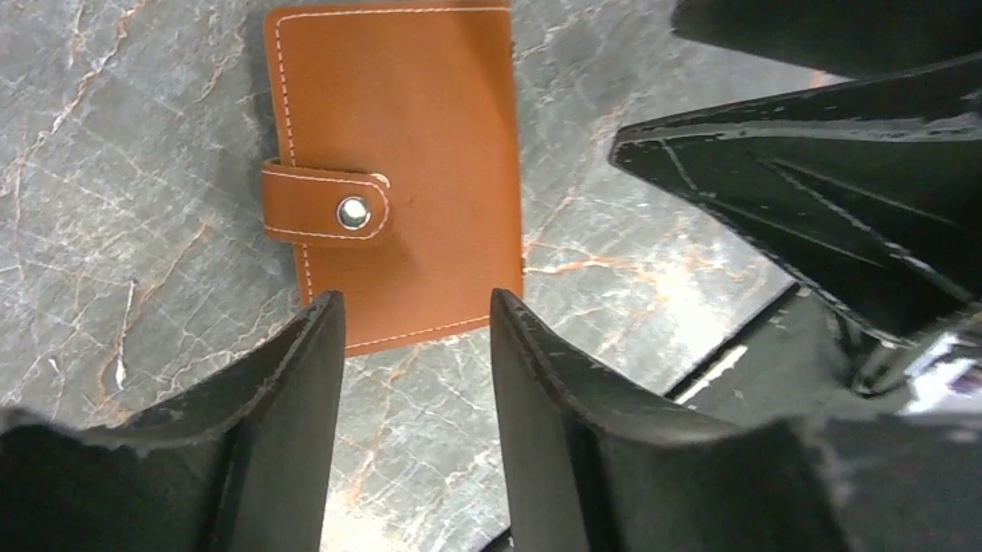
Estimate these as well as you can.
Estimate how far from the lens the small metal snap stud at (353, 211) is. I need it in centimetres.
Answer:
16.5 cm.
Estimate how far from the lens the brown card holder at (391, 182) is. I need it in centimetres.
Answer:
18.0 cm.
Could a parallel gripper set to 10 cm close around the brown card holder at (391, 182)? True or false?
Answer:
True.
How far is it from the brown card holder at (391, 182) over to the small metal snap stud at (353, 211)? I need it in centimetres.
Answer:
2.0 cm.
